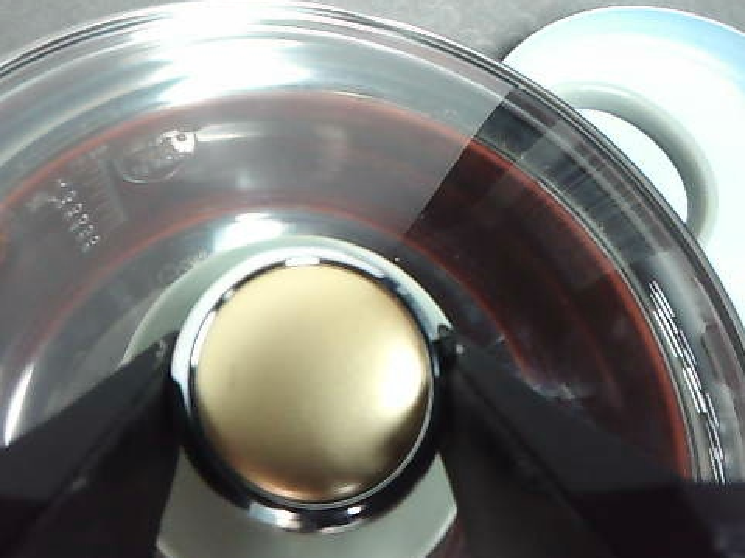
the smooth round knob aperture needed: 4 centimetres
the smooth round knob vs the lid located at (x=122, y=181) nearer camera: The smooth round knob
